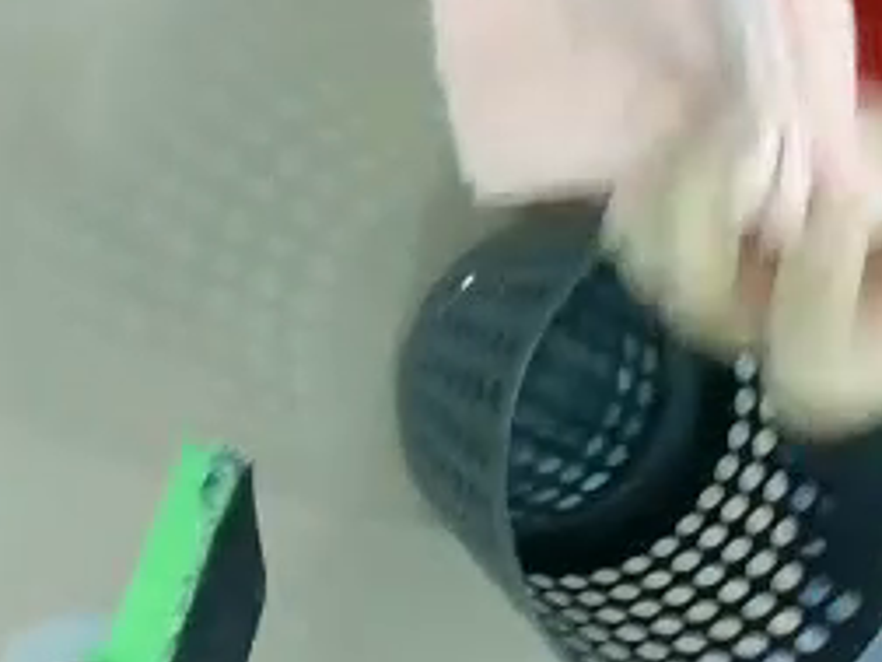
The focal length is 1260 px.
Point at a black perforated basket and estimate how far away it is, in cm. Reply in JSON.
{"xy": [708, 558], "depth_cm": 66.6}
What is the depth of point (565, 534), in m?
0.702
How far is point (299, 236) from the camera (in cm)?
63.7
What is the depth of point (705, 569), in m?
0.661
